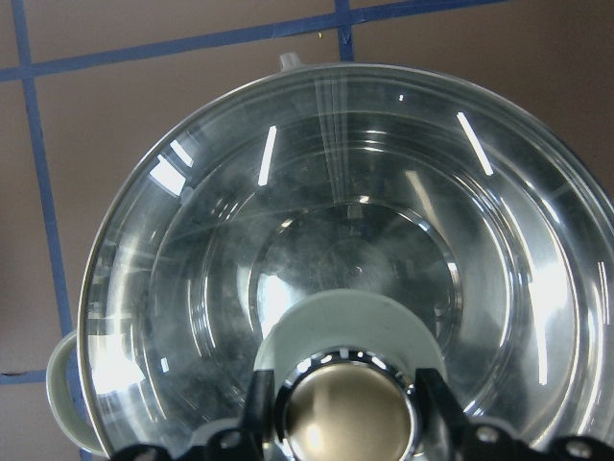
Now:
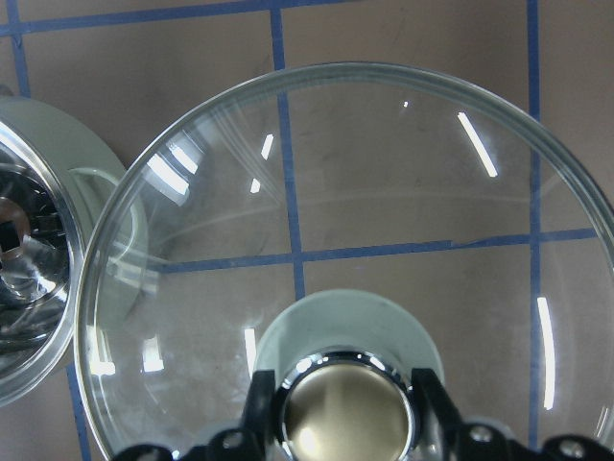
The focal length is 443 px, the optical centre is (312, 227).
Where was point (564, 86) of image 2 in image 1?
out of view
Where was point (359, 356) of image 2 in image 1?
moved
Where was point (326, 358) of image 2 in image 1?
moved
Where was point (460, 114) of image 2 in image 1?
moved
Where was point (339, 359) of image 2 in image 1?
moved
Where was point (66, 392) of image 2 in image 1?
out of view
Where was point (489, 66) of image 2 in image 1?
out of view
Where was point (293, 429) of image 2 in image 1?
moved
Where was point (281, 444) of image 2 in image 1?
moved
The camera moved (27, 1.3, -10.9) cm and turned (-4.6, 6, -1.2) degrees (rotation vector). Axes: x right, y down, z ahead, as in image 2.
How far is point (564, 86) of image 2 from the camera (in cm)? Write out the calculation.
Match in image 1: out of view, so can't triangulate
Estimated depth ≈ 41.5 cm
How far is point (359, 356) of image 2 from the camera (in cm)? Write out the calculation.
Match in image 1: it moved, so can't triangulate
Estimated depth ≈ 13.6 cm
